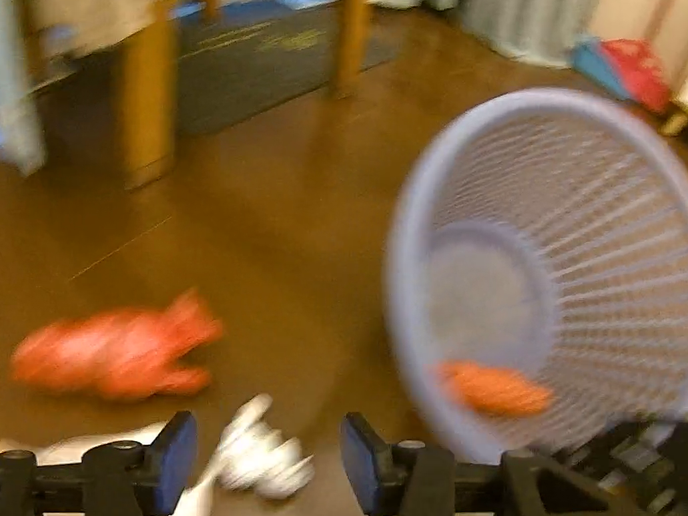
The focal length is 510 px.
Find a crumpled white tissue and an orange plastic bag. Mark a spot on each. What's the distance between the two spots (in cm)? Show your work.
Crumpled white tissue: at (264, 456), depth ≈ 35.7 cm
Orange plastic bag: at (114, 356), depth ≈ 36.2 cm
Gap in the image plane ≈ 13.3 cm
Depth gap = 36.2 - 35.7 = 0.5 cm
Straight-line distance = sqrt(gap in the image plane^2 + depth gap^2) = sqrt(13.3^2 + 0.5^2) = 13.3 cm
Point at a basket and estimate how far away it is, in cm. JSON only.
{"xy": [684, 199], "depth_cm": 24.2}
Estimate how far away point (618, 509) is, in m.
0.07
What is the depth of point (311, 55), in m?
0.85
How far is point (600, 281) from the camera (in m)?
0.33
